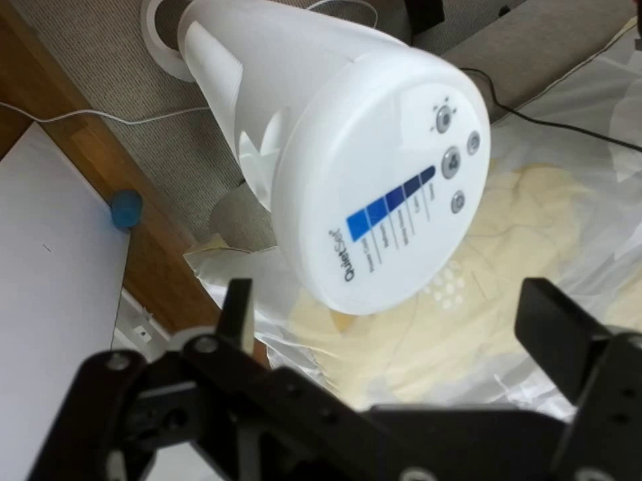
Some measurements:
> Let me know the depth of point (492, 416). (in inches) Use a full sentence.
The estimated depth of point (492, 416) from the camera is 3.8 in.
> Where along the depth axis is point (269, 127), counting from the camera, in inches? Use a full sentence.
From the viewpoint of this photo, point (269, 127) is 9.6 in away.
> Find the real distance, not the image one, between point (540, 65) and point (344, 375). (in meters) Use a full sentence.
The straight-line distance between point (540, 65) and point (344, 375) is 0.594 m.
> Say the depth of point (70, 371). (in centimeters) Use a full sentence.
The distance between the lens and point (70, 371) is 71.8 cm.
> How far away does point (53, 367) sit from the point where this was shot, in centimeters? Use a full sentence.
The range from the camera to point (53, 367) is 68.6 cm.
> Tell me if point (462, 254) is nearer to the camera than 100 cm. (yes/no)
yes
